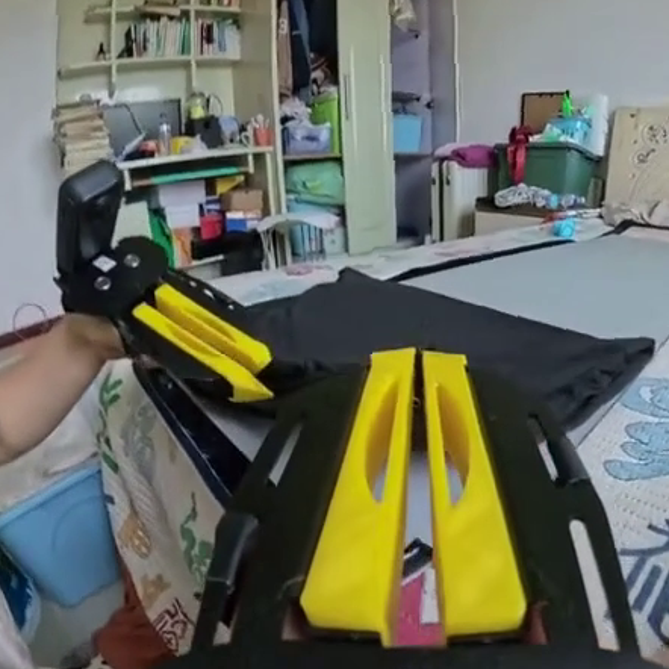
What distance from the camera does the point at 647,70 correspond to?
283.5cm

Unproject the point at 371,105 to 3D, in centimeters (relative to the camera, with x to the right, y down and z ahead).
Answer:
(35.0, -270.1, 467.8)

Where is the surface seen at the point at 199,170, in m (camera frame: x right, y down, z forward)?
(-1.486, -1.744, 4.379)

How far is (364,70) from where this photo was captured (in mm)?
4505

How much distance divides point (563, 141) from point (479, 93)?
67.94 inches

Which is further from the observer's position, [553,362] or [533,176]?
[533,176]

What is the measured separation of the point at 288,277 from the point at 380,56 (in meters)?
4.32

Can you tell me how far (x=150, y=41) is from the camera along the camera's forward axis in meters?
4.07

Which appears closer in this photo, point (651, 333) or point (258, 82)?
point (651, 333)

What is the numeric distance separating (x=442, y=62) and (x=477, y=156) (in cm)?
176.9

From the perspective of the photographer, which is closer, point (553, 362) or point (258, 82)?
point (553, 362)

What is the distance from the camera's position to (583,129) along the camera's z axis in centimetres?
333.9

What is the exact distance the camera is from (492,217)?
3.68 m

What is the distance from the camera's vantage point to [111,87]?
414.6cm

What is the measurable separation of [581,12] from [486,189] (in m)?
2.20

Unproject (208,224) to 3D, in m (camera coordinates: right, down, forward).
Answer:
(-1.443, -1.229, 4.725)

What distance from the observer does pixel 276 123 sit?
13.978ft

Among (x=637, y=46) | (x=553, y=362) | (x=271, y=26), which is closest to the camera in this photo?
(x=553, y=362)

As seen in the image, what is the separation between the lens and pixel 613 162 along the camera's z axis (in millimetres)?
3330

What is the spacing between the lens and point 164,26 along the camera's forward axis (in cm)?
407.5

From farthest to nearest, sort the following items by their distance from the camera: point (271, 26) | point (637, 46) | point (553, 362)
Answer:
point (271, 26)
point (637, 46)
point (553, 362)

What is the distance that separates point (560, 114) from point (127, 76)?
4.67 m

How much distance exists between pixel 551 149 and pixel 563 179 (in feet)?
1.05
